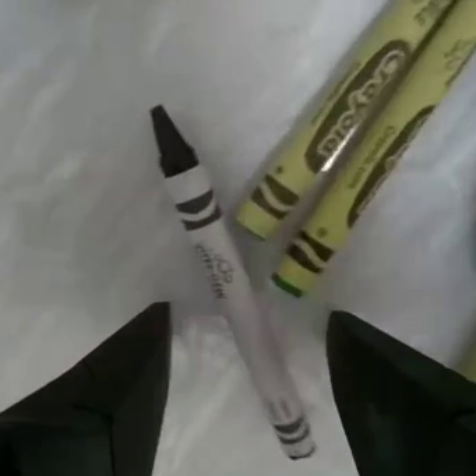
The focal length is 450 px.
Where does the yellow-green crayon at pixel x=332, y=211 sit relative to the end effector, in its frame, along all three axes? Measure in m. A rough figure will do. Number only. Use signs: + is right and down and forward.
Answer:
0.02, -0.03, -0.01
